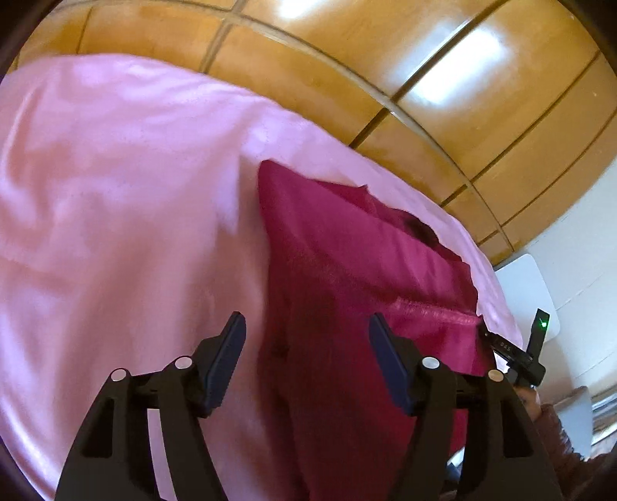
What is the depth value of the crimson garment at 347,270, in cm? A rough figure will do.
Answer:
18 cm
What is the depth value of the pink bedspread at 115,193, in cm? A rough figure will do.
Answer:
13 cm
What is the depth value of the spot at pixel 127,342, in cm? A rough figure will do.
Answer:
9 cm
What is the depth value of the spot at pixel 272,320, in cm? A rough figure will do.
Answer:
15 cm
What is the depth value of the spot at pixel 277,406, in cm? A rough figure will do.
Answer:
12 cm
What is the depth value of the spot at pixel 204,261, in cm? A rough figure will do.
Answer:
15 cm
